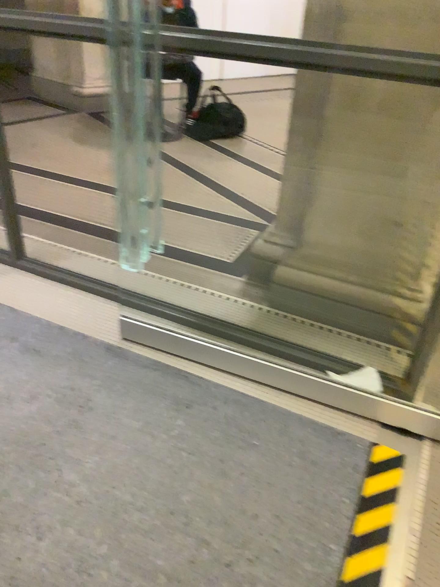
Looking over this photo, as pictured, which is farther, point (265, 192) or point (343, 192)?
point (265, 192)

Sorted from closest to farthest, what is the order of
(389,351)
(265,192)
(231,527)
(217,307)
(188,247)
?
(231,527) < (389,351) < (217,307) < (188,247) < (265,192)

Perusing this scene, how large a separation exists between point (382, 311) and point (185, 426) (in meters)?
1.02

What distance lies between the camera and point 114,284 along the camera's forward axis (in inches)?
94.8

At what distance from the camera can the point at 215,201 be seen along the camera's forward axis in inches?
135

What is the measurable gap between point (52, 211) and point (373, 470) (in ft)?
8.17

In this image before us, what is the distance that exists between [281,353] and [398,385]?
0.47 m

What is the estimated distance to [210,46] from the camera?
1.56 m

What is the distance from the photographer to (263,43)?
1498mm

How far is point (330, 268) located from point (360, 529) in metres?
1.13

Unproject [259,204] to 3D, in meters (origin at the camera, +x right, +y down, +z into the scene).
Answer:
(0.28, -0.59, 3.46)

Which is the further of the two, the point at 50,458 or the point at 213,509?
the point at 50,458

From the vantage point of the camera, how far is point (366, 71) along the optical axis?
1409 millimetres

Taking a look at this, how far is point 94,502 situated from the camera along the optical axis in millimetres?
1430

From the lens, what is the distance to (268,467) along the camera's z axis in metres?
1.57

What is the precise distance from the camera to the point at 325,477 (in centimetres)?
155

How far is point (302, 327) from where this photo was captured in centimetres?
225

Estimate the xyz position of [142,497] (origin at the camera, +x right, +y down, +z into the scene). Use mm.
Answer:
(-231, 630, 1455)

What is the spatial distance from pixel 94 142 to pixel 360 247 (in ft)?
10.2

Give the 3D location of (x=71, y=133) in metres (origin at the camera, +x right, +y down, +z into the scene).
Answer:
(-1.41, -1.47, 4.63)

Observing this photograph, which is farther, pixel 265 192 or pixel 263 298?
pixel 265 192

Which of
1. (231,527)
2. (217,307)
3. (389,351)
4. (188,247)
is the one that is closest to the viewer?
(231,527)

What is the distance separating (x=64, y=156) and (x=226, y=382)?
293cm
